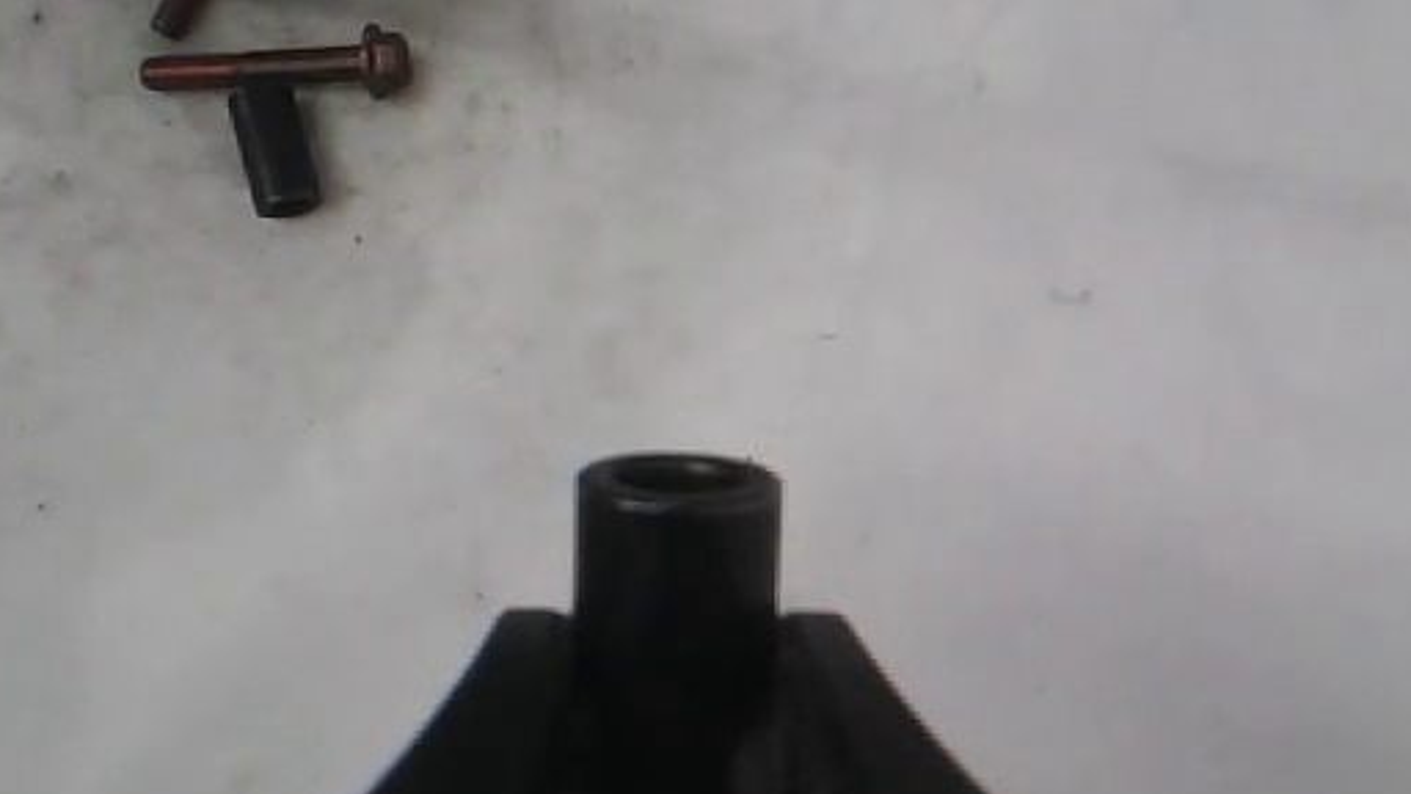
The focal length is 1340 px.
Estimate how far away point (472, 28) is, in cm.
38.3
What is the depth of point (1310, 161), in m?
0.373
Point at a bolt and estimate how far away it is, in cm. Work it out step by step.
Position in the image: (381, 64)
Edges: (144, 62), (412, 62)
Size in the image = 412 - 144 = 268 px
True size ≈ 7.5 cm
Depth = focal length * true size / size in the image = 1340 * 7.5 / 268 = 37.5 cm
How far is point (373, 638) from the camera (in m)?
0.356
